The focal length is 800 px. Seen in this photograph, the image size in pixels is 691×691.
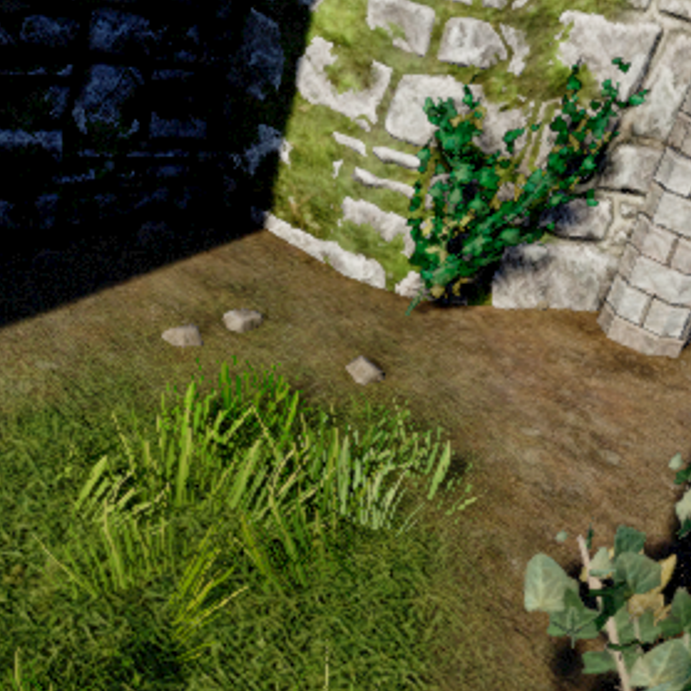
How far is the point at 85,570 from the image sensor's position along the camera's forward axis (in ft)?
11.1

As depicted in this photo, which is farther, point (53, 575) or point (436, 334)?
point (436, 334)

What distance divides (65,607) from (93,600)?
0.10 metres

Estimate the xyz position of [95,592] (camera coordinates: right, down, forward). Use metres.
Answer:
(-0.96, 0.90, 3.30)

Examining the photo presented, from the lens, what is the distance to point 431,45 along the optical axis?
512 centimetres

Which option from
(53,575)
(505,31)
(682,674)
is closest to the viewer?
(682,674)

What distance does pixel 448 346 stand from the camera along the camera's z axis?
5559 millimetres

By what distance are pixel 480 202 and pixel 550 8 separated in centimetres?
136

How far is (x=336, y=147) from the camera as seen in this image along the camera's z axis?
5786 mm

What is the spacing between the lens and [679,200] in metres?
5.29

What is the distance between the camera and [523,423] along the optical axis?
496 centimetres

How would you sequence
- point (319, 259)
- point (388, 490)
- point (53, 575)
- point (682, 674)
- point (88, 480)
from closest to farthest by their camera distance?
point (682, 674) < point (53, 575) < point (88, 480) < point (388, 490) < point (319, 259)

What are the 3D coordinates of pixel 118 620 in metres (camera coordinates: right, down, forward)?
(-0.85, 0.98, 3.24)

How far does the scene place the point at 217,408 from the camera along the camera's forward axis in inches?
173

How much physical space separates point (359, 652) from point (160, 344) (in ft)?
7.01

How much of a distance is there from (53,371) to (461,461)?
2.24 m

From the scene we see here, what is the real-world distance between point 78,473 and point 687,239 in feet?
13.3

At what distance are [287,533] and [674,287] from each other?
340cm

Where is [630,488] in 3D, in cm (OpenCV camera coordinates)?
(155, 72, 463)

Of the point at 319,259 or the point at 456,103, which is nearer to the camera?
the point at 456,103

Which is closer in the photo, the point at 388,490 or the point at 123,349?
the point at 388,490

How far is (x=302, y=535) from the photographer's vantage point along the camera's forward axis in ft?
11.7

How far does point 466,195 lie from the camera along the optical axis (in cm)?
561
